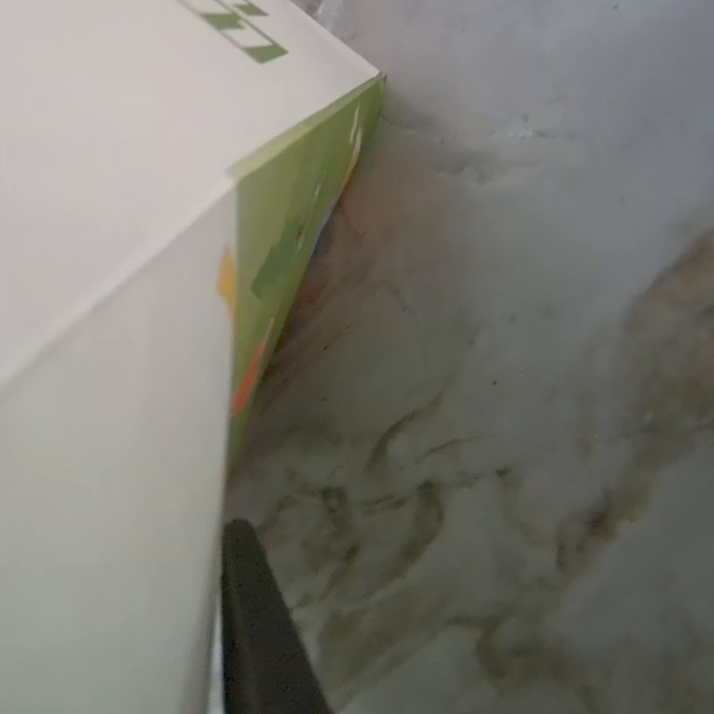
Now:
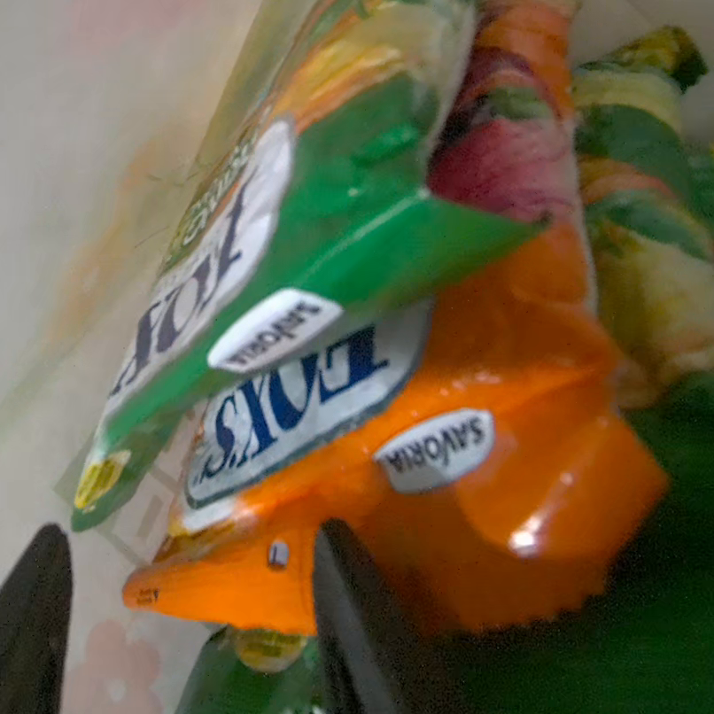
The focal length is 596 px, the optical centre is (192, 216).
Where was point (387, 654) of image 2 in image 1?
on the gripper
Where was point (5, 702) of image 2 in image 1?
on the gripper
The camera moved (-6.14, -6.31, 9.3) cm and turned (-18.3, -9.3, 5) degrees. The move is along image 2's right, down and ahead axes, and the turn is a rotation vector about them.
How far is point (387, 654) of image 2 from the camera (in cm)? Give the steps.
In image 1: it moves with the camera, so can't triangulate
Depth by eye ≈ 6.7 cm
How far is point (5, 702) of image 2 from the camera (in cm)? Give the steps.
In image 1: it moves with the camera, so can't triangulate
Depth by eye ≈ 6.5 cm
